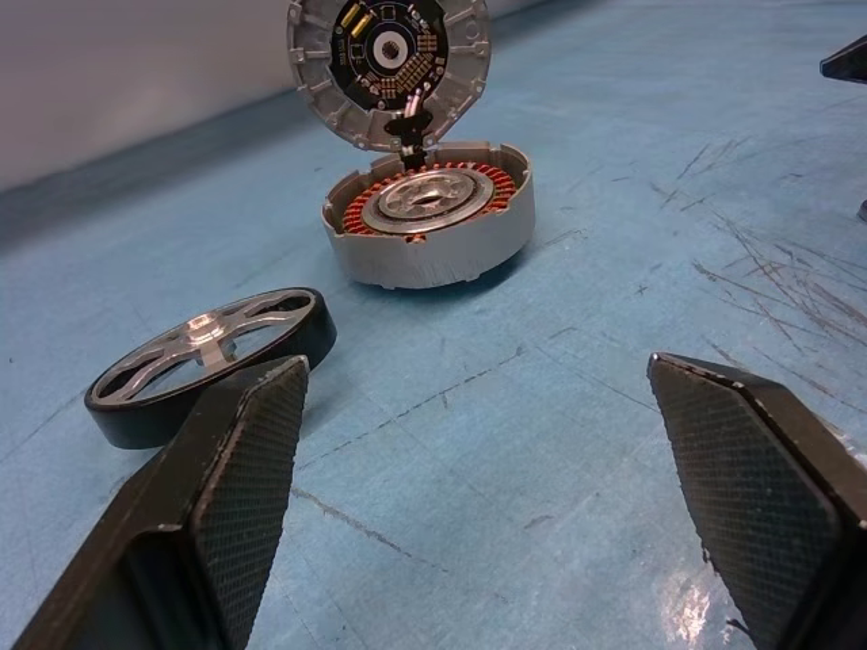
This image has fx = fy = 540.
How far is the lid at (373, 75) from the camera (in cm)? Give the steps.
Real span ~ 8.7 cm
Edges: (295, 75), (485, 75)
Span in the image = 485 - 295 = 190 px
Depth = focal length * real span / span in the image = 540 * 8.7 / 190 = 24.7 cm
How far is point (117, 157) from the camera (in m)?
0.492
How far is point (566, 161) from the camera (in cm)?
30.2
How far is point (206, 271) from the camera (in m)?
0.283
